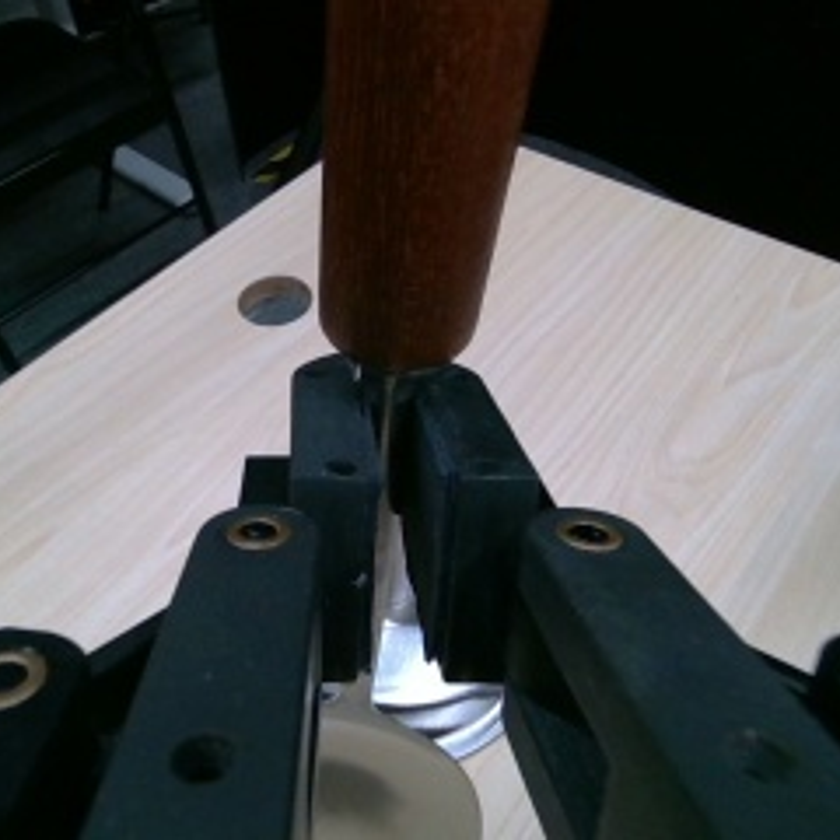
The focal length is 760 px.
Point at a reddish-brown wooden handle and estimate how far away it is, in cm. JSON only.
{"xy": [428, 57], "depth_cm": 7.2}
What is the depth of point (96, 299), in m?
1.516
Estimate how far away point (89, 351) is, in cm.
48.7
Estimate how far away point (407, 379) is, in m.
0.098
